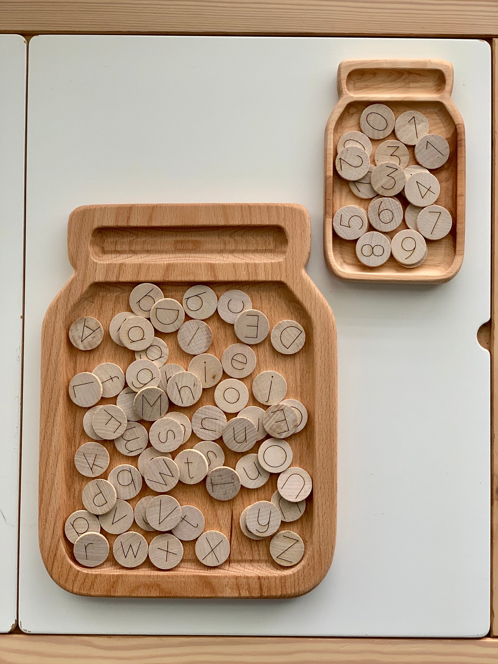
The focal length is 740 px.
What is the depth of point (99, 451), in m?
0.616
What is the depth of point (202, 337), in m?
0.619
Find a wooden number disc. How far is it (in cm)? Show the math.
Position in the image: (385, 214)
Opposite edges: (368, 206), (402, 220)
Size in the image = sqrt((402 - 368)^2 + (220 - 206)^2) = 37 px
Physical size ≈ 3.0 cm
Depth = focal length * physical size / size in the image = 740 * 3.0 / 37 = 60.0 cm
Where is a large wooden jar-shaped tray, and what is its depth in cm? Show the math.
Position in the image: (176, 268)
Opposite edges: (187, 204), (192, 595)
Size in the image = sqrt((192 - 187)^2 + (595 - 204)^2) = 391 px
Physical size ≈ 32.4 cm
Depth = focal length * physical size / size in the image = 740 * 32.4 / 391 = 61.3 cm
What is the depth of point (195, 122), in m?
0.637
